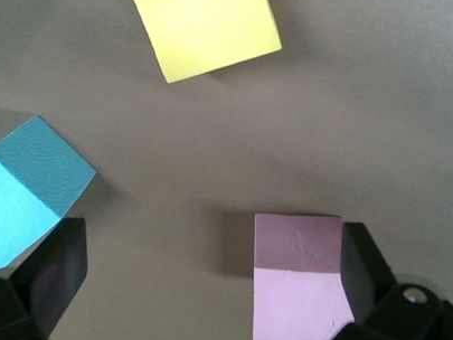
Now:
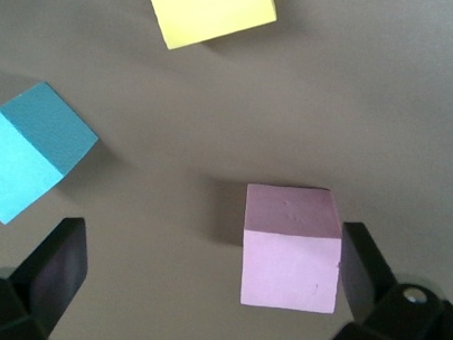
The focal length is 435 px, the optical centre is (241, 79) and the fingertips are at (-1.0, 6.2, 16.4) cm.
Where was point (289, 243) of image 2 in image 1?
[302, 279]
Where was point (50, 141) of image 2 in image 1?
[45, 181]
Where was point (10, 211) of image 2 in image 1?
[5, 257]
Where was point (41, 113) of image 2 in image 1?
[35, 150]
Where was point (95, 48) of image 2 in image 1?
[90, 79]
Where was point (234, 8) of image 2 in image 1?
[236, 38]
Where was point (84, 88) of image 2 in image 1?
[79, 121]
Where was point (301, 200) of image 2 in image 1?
[312, 231]
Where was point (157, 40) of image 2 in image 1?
[154, 69]
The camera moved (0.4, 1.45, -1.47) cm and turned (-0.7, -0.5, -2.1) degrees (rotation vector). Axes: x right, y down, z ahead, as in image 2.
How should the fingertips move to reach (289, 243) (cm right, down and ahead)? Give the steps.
Match in image 1: (302, 279)
Lens distortion: small
Corrected for the turn = (302, 279) rotated by (0.7, 0.5, 2.1) degrees = (298, 275)
Shift in y = 275 - 243 = 32 px
Pixels from centre = 275 - 79 = 196 px
Depth = (focal length * move down - pixels from centre * move ahead) / shift = (435 * 1.45 - 196 * (-1.47)) / 32 = (630.75 - (-288.12)) / 32 = 918.87 / 32 = 28.7 cm
Right of the camera = (x - centre x) * depth / focal length = (289 - 241) * 28.7 / 435 = 3.2 cm
Down from the camera = (y - centre y) * depth / focal length = (243 - 79) * 28.7 / 435 = 10.8 cm
From the fingertips = (right, down, depth) - fingertips = (3.2, 10.8, 28.7) - (-1.0, 6.2, 16.4) = (4.2, 4.6, 12.3) cm
Between the fingers? no
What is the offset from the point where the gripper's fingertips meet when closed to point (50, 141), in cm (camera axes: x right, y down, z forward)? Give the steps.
Match in image 1: (45, 181)
Lens distortion: small
Corrected for the turn = (45, 181) rotated by (0.7, 0.5, 2.1) degrees = (47, 168)
Shift in y = 168 - 141 = 27 px
Pixels from centre = 168 - 79 = 89 px
Depth = (focal length * move down - pixels from centre * move ahead) / shift = (435 * 1.45 - 89 * (-1.47)) / 27 = (630.75 - (-130.83)) / 27 = 761.58 / 27 = 28.2 cm
Right of the camera = (x - centre x) * depth / focal length = (50 - 241) * 28.2 / 435 = -12.4 cm
Down from the camera = (y - centre y) * depth / focal length = (141 - 79) * 28.2 / 435 = 4.0 cm
From the fingertips = (right, down, depth) - fingertips = (-12.4, 4.0, 28.2) - (-1.0, 6.2, 16.4) = (-11.4, -2.2, 11.8) cm
Between the fingers? no
